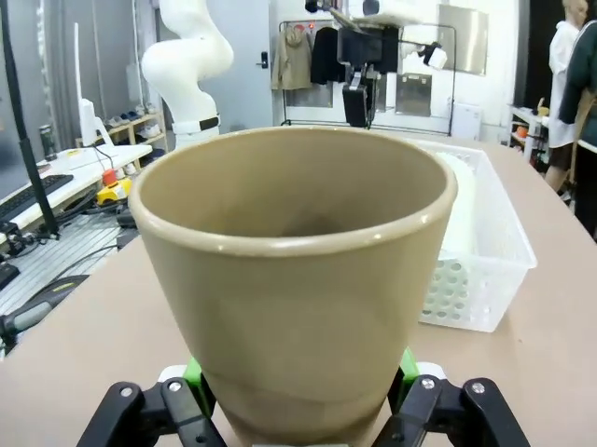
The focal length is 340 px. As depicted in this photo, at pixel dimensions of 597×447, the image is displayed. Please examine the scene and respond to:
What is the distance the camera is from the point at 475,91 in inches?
117.48

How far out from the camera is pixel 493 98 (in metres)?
2.945

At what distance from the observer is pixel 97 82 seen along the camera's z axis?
235.9 centimetres

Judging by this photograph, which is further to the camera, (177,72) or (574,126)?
(574,126)

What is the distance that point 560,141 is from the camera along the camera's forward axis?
57.13 inches

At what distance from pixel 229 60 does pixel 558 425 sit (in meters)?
0.873

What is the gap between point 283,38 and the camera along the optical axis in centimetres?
317.2

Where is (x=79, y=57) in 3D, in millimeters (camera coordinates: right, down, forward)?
(-1823, -1475, 2093)

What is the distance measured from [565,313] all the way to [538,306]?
0.100 feet

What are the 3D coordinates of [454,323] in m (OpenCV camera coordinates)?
(0.121, 0.069, 0.242)

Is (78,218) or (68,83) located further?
(68,83)

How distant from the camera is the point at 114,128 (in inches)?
95.63

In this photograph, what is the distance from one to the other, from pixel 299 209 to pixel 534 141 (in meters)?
2.632

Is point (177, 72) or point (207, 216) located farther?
point (177, 72)

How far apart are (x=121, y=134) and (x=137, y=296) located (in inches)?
114.60

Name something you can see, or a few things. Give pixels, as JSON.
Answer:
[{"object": "cup", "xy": [298, 280]}]

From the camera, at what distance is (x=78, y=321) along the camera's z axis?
25.5cm

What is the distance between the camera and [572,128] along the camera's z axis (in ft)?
4.312
